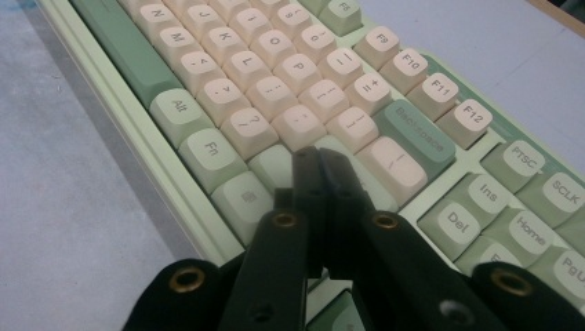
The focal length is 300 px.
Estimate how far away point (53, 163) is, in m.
0.12
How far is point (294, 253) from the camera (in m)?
0.06
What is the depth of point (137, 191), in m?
0.13
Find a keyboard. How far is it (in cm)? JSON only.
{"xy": [276, 83], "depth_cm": 13.1}
